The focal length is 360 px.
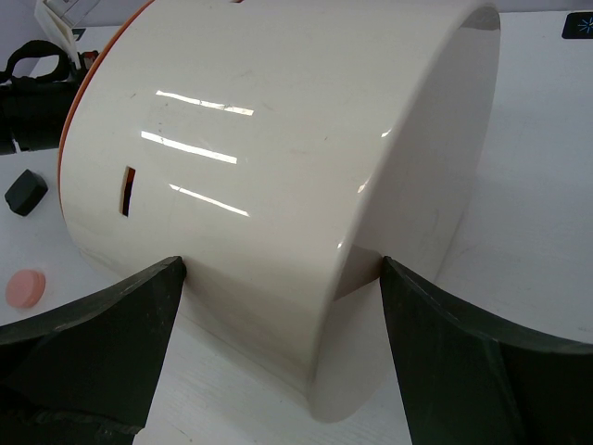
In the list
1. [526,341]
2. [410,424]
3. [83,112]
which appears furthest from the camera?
[83,112]

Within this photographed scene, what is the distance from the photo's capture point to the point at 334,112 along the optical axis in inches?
4.75

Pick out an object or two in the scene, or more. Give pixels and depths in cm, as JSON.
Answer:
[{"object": "pink disc", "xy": [25, 288], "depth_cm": 51.6}]

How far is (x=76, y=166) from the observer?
17.2 centimetres

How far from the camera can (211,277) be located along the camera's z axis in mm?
138

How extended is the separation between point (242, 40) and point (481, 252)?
0.271m

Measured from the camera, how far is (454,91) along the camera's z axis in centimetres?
14.7

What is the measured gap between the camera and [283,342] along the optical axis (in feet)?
0.429

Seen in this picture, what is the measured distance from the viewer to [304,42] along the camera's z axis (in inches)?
5.32

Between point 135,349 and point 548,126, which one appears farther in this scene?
point 548,126

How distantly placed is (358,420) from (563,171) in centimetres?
28.2

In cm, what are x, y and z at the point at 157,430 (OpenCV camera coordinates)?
(-14.7, 21.3, 37.8)

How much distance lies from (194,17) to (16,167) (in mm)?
711

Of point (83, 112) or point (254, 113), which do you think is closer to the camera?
point (254, 113)

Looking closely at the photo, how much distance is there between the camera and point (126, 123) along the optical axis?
0.157 metres

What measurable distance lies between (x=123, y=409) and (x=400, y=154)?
0.375 ft

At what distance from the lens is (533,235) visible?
1.008 ft

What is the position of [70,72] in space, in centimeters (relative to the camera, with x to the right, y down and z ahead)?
(-19.3, -13.2, 30.6)
